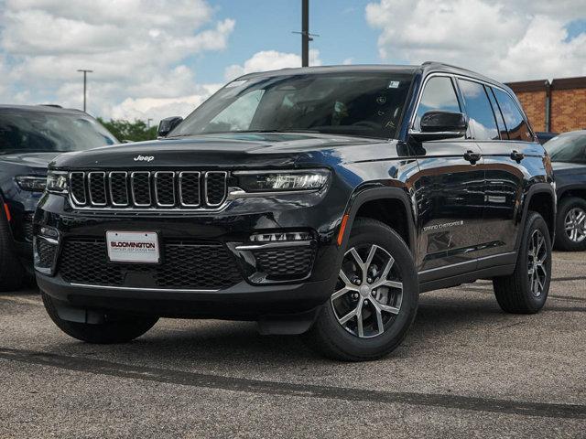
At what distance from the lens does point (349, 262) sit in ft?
19.7

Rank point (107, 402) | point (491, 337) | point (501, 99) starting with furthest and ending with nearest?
point (501, 99) → point (491, 337) → point (107, 402)

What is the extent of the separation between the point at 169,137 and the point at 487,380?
2.84 m

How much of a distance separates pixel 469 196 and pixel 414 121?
79 centimetres

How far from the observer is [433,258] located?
6883mm

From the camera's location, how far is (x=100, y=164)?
5.98 m

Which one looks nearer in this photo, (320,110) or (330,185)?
(330,185)

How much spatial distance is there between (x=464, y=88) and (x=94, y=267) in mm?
3273

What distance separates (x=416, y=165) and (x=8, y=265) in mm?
4606

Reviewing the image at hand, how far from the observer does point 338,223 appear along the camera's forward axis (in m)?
5.68

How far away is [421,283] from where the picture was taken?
6.77m

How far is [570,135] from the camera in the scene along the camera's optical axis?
1579 centimetres

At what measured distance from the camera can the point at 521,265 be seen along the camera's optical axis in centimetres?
827

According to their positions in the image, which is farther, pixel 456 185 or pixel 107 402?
pixel 456 185

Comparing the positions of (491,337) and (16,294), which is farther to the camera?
(16,294)

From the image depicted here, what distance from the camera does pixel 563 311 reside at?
8555mm

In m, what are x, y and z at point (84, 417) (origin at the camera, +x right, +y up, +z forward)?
(-0.91, -0.87, 4.73)

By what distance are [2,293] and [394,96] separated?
4.68 metres

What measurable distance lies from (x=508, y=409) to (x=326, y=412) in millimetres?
845

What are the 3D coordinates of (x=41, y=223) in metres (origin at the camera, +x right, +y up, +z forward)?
(-1.46, -0.02, 6.29)

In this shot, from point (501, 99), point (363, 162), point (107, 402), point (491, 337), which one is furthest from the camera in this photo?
point (501, 99)

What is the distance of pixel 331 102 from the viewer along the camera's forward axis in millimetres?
6922

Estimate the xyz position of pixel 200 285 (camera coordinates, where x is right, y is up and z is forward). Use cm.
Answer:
(-49, -35, 565)
